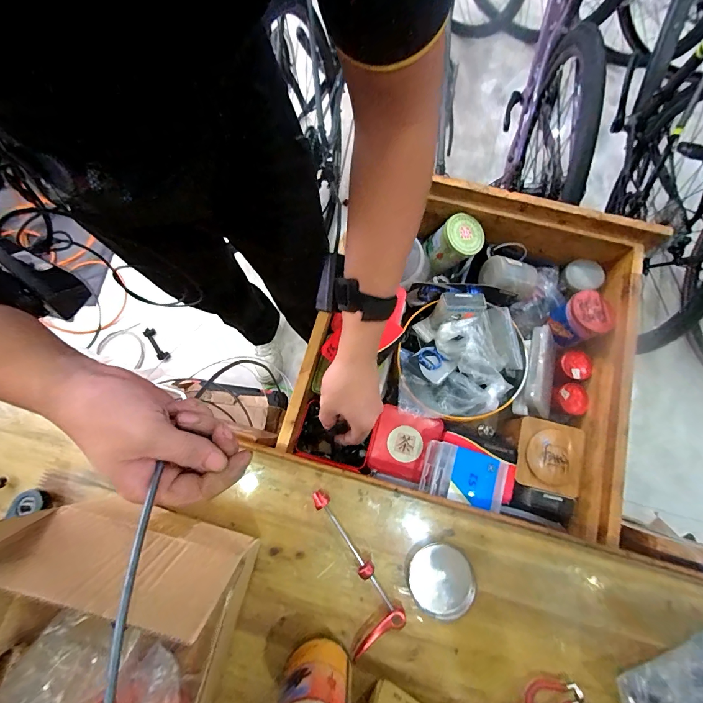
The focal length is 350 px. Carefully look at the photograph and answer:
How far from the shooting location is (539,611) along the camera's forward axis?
1.218 feet

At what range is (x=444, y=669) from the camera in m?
0.359

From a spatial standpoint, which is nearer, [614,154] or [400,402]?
[400,402]

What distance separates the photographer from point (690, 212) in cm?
92.9

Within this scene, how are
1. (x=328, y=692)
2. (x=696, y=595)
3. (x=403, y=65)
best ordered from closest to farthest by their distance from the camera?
(x=403, y=65) < (x=328, y=692) < (x=696, y=595)

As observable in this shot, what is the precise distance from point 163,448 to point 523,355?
47.6cm

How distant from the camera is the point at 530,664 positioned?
0.361 meters

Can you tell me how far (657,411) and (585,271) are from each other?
975mm

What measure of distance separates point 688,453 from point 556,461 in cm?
109.2

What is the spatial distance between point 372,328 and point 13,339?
0.935ft

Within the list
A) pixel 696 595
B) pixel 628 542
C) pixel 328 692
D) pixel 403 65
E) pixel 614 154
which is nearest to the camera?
pixel 403 65

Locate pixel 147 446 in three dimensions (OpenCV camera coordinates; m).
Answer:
(-0.134, 0.062, 0.228)

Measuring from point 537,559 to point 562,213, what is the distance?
18.47 inches

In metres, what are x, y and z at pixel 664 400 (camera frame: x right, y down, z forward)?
(1.054, 0.166, 1.171)

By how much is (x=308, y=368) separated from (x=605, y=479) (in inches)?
16.42

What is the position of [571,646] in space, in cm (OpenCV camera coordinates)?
(23.0, 30.9, 36.5)

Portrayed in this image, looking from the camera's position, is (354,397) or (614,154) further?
(614,154)

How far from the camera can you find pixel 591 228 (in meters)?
0.512

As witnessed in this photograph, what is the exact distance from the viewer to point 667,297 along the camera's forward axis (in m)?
0.894

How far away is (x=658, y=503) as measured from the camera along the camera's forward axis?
116.4 centimetres

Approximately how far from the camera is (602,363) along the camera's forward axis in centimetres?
51.7

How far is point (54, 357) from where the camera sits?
0.239 m

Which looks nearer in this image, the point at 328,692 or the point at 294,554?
the point at 328,692
